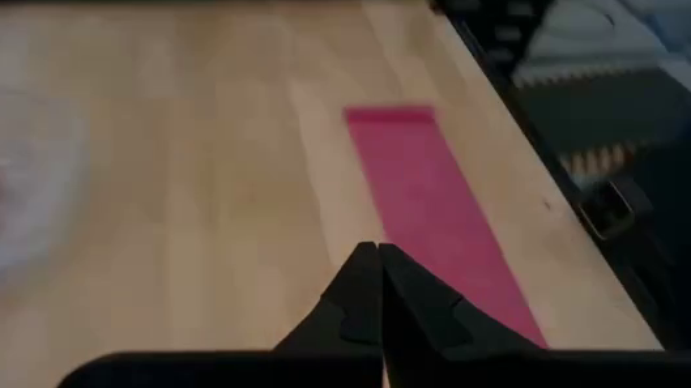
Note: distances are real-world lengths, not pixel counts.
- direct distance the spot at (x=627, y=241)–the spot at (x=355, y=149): 0.258 meters.
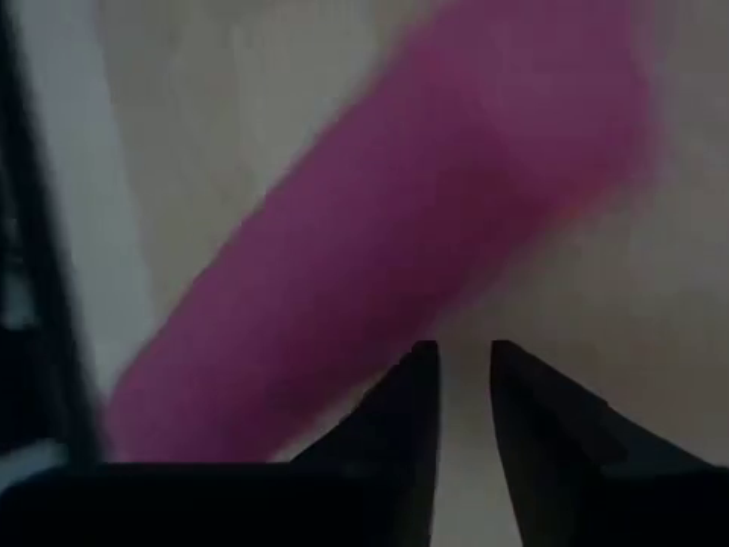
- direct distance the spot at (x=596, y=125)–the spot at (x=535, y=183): 0.017 meters.
